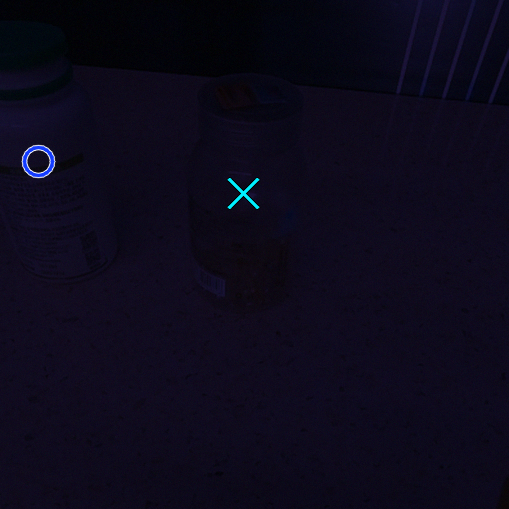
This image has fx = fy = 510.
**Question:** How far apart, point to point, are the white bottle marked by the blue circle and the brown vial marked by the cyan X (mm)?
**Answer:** 83

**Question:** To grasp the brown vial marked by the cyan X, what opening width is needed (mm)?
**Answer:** 46

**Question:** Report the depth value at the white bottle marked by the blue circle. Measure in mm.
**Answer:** 198

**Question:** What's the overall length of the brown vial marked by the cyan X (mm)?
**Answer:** 100

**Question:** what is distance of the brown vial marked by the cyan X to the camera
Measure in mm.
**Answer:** 193

